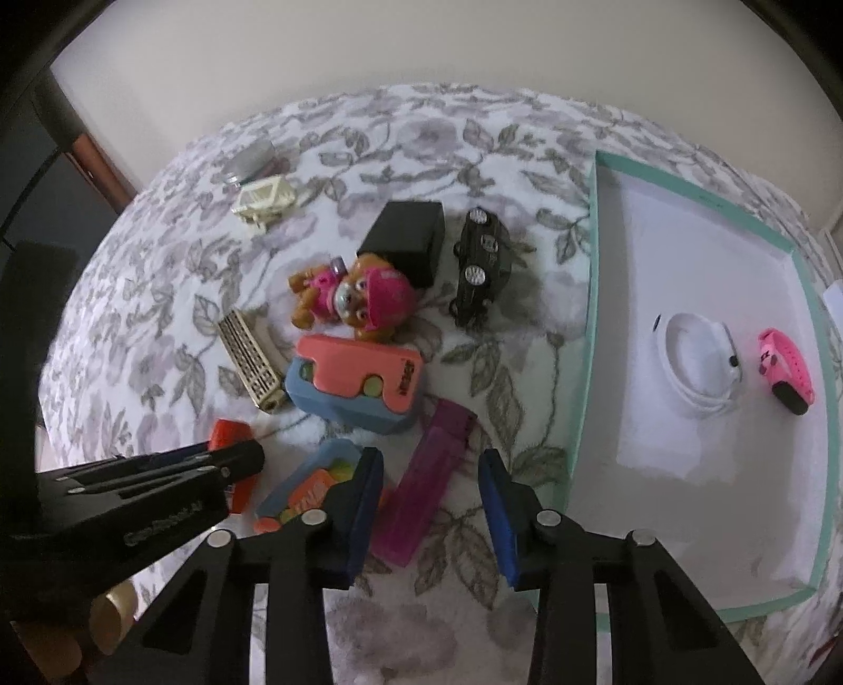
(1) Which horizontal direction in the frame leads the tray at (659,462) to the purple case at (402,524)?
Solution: Left
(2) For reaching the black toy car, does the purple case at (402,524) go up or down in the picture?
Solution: Up
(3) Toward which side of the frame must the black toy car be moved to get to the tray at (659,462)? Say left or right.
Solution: Right
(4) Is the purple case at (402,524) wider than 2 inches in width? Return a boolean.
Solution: False
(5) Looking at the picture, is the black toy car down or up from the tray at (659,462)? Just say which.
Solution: Up
